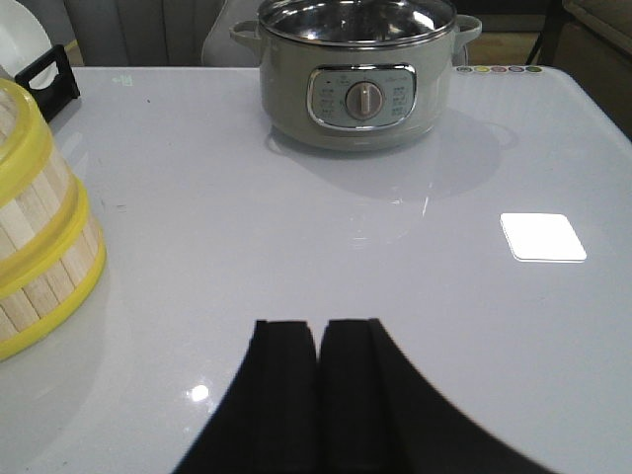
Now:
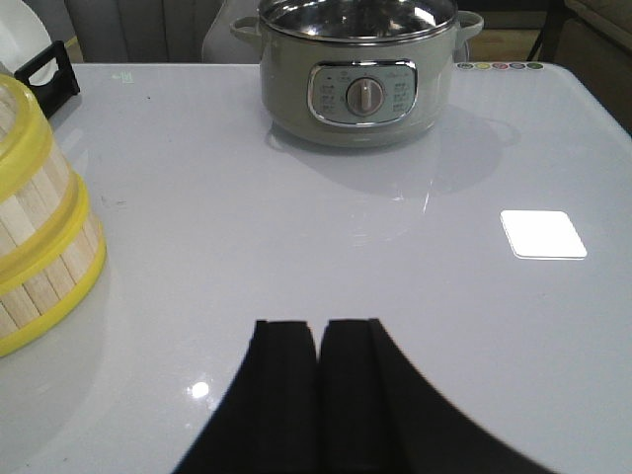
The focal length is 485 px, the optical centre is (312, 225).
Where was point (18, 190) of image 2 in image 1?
[18, 194]
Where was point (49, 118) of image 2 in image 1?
[49, 121]
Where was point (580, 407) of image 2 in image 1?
[579, 410]
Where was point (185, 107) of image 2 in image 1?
[184, 110]
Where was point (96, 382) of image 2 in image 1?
[95, 386]
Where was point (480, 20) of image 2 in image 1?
[478, 24]
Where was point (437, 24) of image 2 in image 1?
[436, 28]
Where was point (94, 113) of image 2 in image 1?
[94, 116]
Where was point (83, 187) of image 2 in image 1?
[83, 190]
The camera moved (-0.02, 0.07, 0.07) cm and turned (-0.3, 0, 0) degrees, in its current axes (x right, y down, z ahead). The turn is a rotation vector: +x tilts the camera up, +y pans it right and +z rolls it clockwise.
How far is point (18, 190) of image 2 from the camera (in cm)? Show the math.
Same point in image 1: (18, 194)
Lens distortion: small
Without the rotation = (18, 194) rotated by (0.3, 0, 0) degrees = (18, 191)
Disparity in y = 191 - 190 = 1 px, too small to triangulate
Depth by eye ~ 34.6 cm
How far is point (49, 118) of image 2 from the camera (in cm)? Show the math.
Same point in image 1: (49, 121)
Lens distortion: small
Without the rotation = (49, 121) rotated by (0.3, 0, 0) degrees = (49, 118)
Disparity in x = 49 - 49 = 0 px, too small to triangulate
Depth by eye ~ 68.5 cm
